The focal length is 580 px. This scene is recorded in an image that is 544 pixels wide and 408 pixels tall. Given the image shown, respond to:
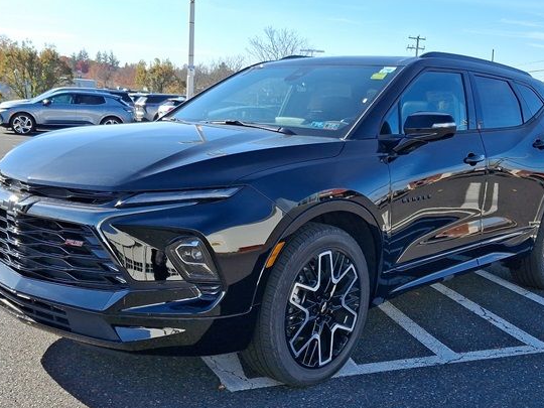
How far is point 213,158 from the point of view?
2.80 m

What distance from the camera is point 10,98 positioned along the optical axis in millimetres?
34693

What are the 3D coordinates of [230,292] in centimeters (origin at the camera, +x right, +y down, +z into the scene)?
(-19, 41, 267)

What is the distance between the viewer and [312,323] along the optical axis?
311 cm

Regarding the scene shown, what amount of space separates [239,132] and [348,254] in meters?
0.97

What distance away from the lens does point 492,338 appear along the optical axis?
4.06m

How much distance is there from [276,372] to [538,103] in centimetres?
364

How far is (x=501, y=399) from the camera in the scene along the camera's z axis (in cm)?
318

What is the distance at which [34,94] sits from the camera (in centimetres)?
3428

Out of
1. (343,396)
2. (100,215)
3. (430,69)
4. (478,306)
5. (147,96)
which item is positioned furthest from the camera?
(147,96)

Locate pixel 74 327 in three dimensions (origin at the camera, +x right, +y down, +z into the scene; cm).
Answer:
(-91, 57, 264)

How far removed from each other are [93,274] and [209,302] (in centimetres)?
54

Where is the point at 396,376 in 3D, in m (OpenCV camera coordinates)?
(0.73, 1.01, 3.38)

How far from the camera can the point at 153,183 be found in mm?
2630

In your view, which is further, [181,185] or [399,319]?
[399,319]

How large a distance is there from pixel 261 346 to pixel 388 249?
1036mm

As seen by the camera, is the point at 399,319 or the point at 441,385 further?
the point at 399,319

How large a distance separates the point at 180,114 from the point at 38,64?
110ft

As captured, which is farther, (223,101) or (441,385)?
(223,101)

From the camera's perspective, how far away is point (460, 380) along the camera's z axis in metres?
3.38

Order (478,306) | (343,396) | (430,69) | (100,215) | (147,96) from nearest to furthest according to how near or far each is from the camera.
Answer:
(100,215) → (343,396) → (430,69) → (478,306) → (147,96)

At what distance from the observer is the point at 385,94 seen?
3609mm

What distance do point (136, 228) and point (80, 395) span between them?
1029mm
